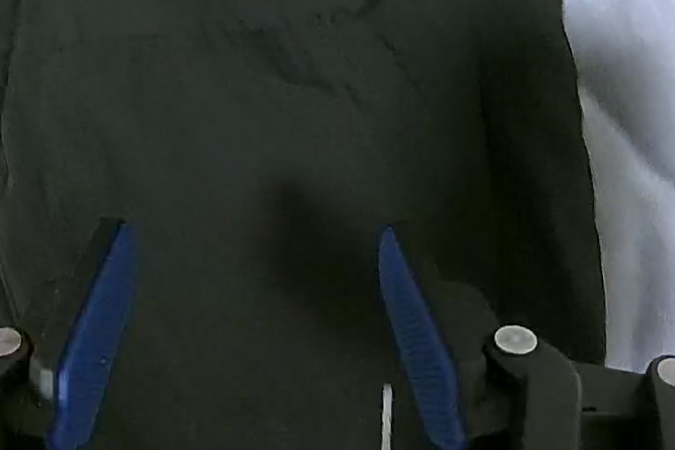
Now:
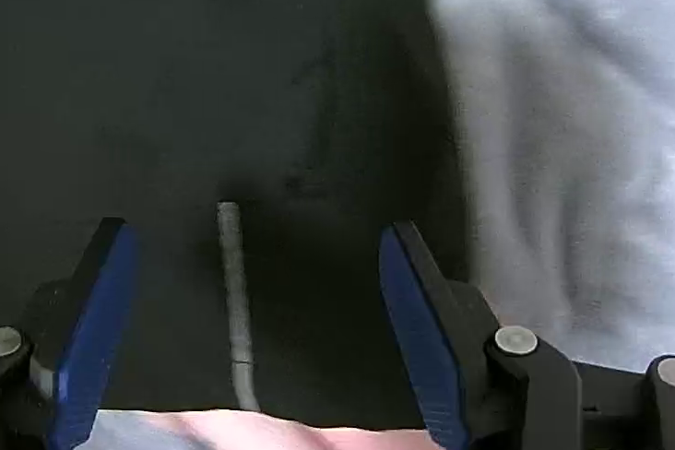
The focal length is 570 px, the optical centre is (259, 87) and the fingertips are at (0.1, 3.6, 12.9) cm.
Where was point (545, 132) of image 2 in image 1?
[665, 316]
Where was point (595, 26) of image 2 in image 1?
out of view
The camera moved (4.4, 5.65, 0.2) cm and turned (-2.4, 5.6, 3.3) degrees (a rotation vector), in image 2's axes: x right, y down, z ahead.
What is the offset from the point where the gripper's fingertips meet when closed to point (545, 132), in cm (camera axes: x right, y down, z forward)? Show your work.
Same point in image 1: (665, 316)
Lens distortion: too large to triangulate
Estimated depth ≈ 17.3 cm
Right of the camera ≈ 9.6 cm
Down from the camera ≈ 1.5 cm
Offset = (right, down, depth) - fingertips = (9.6, 1.5, 17.3) - (0.1, 3.6, 12.9) = (9.5, -2.1, 4.4) cm
Between the fingers? no
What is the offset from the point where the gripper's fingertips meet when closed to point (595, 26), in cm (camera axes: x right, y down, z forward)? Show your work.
Same point in image 1: out of view, so can't triangulate
Estimated depth ≈ 17.6 cm
Right of the camera ≈ 11.9 cm
Down from the camera ≈ -2.2 cm
Offset = (right, down, depth) - fingertips = (11.9, -2.2, 17.6) - (0.1, 3.6, 12.9) = (11.8, -5.8, 4.7) cm
Between the fingers? no
